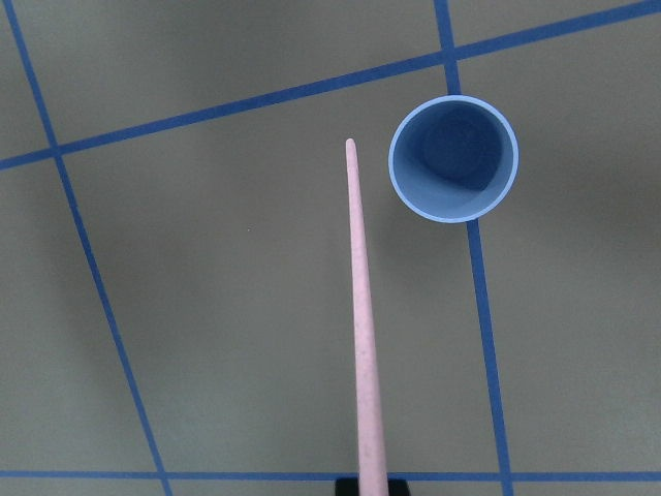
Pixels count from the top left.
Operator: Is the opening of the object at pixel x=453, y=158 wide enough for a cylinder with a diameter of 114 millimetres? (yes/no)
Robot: No
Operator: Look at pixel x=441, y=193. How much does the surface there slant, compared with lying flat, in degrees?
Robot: 83
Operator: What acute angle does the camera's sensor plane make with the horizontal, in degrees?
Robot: 22
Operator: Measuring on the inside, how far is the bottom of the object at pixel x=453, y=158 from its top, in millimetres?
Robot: 103
